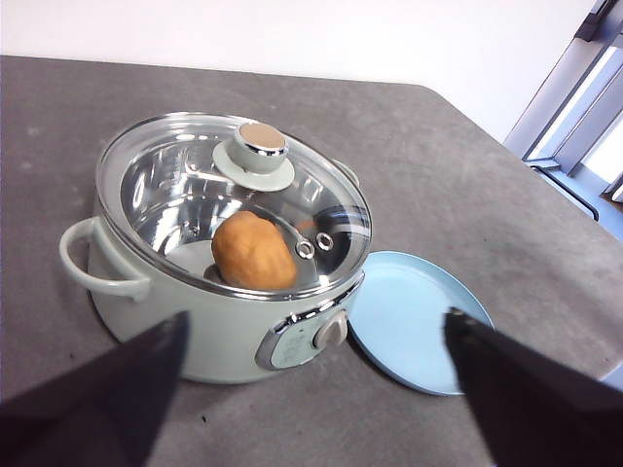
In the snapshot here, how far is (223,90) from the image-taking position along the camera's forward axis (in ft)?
2.671

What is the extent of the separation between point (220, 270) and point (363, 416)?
19.4 cm

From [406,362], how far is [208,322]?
0.249 meters

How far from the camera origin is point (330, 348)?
1.536 ft

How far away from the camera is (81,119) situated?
2.012 feet

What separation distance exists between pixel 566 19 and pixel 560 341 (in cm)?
127.1

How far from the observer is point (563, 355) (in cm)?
58.6

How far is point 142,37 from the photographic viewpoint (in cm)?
76.8

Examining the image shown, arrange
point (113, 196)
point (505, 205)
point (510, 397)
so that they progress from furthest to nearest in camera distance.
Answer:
point (505, 205) → point (113, 196) → point (510, 397)

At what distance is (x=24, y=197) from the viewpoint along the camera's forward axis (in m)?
0.481

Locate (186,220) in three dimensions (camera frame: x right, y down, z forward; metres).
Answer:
(-0.140, -0.014, 0.468)

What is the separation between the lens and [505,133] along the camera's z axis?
1.754m

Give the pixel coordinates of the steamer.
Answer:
(224,282)

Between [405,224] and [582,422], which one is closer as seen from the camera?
[582,422]

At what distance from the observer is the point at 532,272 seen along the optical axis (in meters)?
0.709

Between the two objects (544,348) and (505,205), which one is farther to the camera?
(505,205)

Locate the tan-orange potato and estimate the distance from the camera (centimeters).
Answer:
(255, 253), 38.7 centimeters

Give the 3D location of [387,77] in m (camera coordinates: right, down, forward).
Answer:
(0.183, -0.414, 1.169)

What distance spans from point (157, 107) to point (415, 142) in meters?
0.512
